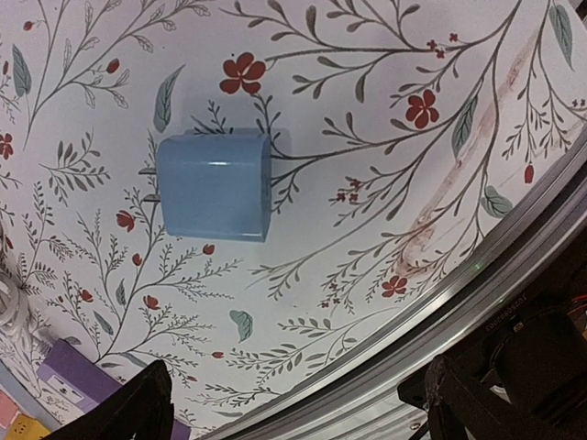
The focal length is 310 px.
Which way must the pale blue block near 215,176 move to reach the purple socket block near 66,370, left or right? left
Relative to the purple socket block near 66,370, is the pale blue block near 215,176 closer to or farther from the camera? closer
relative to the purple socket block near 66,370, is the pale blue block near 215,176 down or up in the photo up
